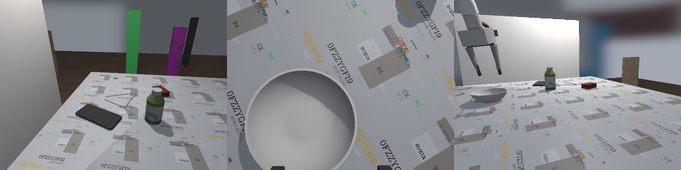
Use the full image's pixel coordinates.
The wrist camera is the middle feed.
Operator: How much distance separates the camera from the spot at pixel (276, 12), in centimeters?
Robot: 24.8
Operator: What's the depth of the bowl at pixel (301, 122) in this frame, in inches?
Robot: 8.9
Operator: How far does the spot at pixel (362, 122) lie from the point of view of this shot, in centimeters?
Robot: 23.9
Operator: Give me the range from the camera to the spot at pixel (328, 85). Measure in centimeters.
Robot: 21.7
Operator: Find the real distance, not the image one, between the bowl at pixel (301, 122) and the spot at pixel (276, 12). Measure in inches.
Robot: 6.6
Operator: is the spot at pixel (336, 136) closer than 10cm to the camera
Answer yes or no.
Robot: No
